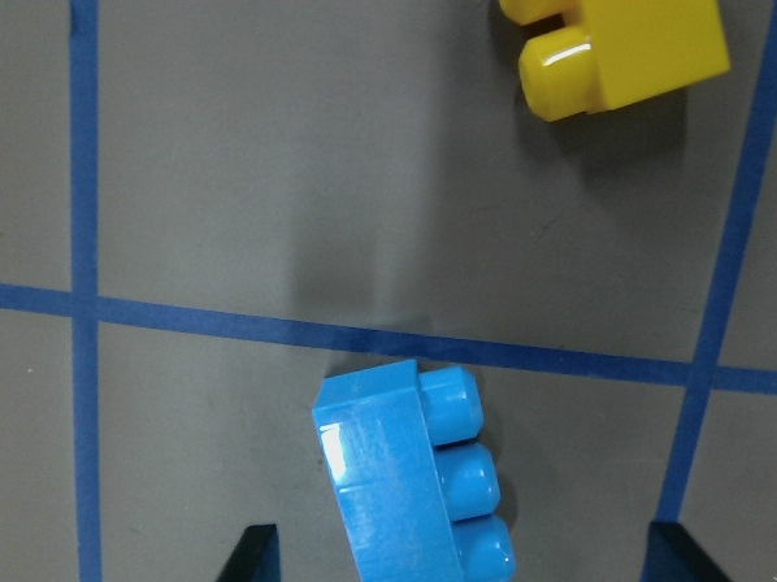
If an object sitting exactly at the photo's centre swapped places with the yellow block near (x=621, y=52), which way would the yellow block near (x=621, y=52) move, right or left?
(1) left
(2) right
(1)
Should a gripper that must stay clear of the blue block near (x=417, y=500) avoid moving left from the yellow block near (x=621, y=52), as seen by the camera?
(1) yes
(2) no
(1)
